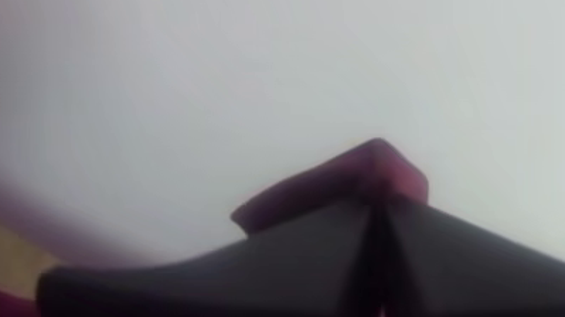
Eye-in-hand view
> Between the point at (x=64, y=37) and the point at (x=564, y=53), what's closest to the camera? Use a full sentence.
Of the point at (x=64, y=37) and the point at (x=564, y=53), nearest the camera position is the point at (x=564, y=53).
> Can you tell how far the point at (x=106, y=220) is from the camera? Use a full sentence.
The distance from the camera to the point at (x=106, y=220) comes out to 63.9cm.
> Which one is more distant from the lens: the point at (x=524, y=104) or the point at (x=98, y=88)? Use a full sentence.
Between the point at (x=524, y=104) and the point at (x=98, y=88), the object deeper in the scene is the point at (x=98, y=88).
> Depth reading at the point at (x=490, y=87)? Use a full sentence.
From where the picture was taken, the point at (x=490, y=87) is about 42.2cm away.
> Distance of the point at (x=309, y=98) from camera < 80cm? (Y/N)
Y
